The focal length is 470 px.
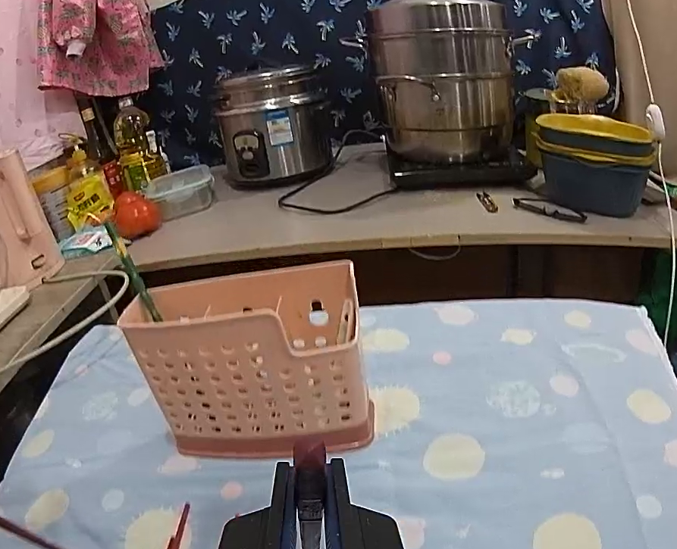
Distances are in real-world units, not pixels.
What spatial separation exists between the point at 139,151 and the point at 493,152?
0.804 m

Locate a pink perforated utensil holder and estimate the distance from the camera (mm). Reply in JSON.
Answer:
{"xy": [251, 369], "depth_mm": 345}

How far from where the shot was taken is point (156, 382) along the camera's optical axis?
0.368 m

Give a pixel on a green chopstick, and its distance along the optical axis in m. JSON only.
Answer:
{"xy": [138, 280], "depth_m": 0.388}

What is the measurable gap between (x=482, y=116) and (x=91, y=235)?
782mm

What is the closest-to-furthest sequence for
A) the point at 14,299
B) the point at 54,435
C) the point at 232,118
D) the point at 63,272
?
the point at 54,435 → the point at 14,299 → the point at 63,272 → the point at 232,118

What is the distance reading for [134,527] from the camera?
326 mm

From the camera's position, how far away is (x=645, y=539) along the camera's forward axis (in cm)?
24.7

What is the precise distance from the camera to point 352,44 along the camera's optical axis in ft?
3.098

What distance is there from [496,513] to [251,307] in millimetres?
260

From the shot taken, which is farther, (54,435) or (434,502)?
(54,435)

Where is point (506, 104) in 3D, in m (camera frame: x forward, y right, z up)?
(0.828, 0.320, 0.339)

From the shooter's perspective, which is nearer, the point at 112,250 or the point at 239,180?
the point at 112,250

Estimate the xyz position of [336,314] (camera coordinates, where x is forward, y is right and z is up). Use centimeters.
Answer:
(39.1, -0.2, -3.3)

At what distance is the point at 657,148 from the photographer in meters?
0.632

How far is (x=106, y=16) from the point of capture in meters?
0.982

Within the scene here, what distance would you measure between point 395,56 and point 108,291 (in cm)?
68.2

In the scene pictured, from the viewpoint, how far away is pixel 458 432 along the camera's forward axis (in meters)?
0.380

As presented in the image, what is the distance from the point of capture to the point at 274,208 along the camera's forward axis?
0.898 meters
